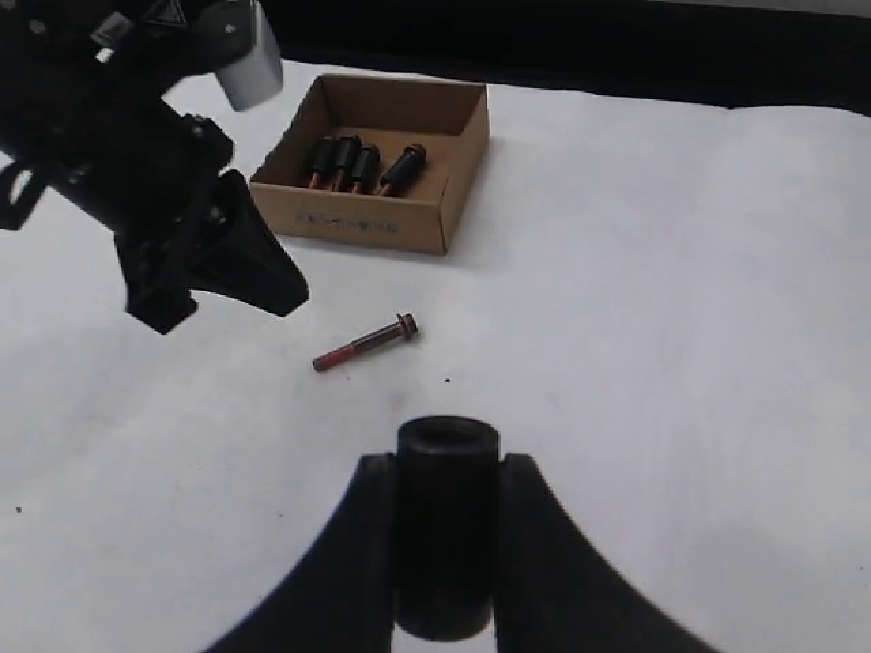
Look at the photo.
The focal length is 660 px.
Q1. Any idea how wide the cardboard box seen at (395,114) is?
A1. Approximately 161 mm

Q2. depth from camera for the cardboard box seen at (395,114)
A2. Approximately 581 mm

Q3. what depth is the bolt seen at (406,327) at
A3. Approximately 443 mm

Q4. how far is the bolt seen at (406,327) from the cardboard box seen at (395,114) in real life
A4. Approximately 227 mm

